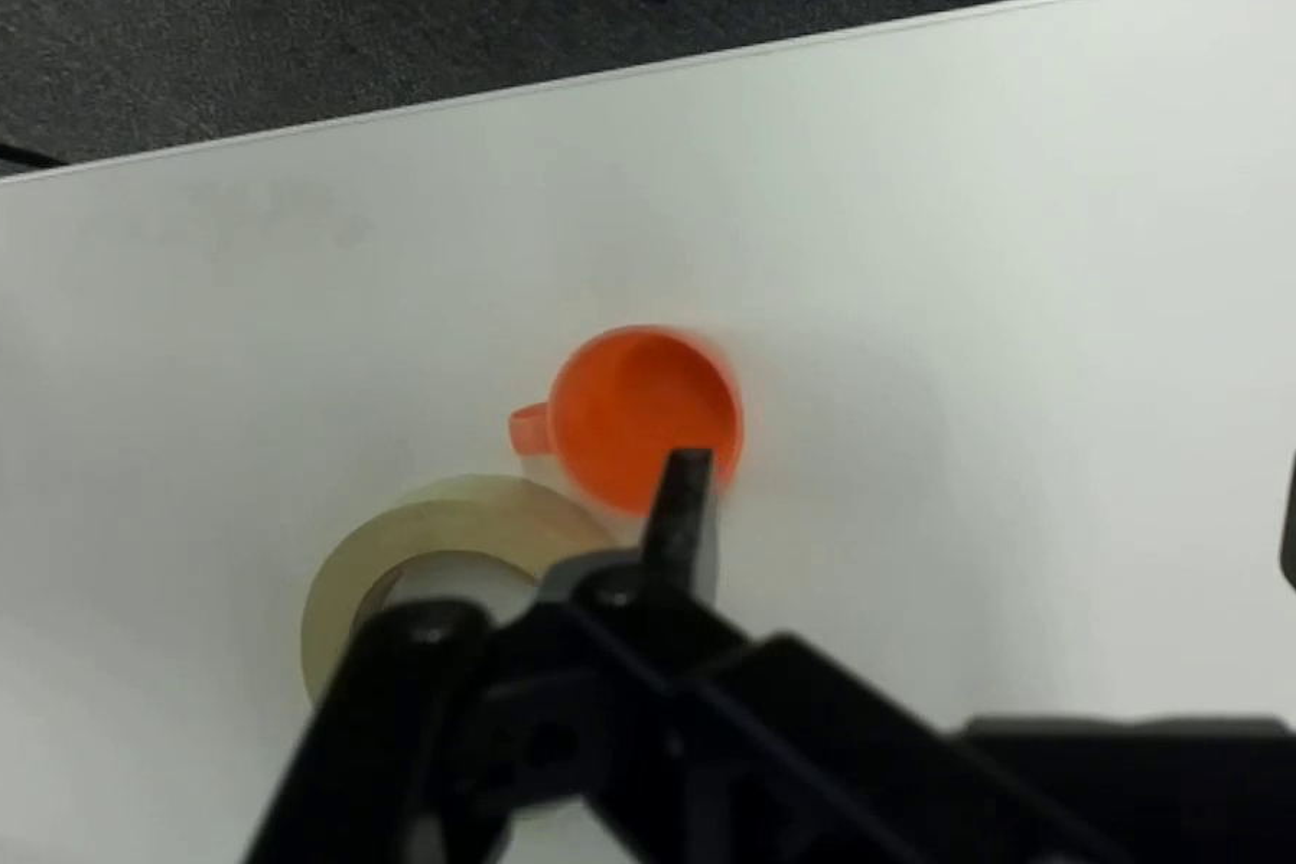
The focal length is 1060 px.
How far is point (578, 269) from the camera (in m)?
0.342
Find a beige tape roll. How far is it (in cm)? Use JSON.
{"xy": [489, 515], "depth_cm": 33.7}
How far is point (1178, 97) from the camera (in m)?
0.313
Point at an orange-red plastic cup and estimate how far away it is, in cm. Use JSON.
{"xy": [644, 400], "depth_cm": 33.6}
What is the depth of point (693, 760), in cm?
9.6
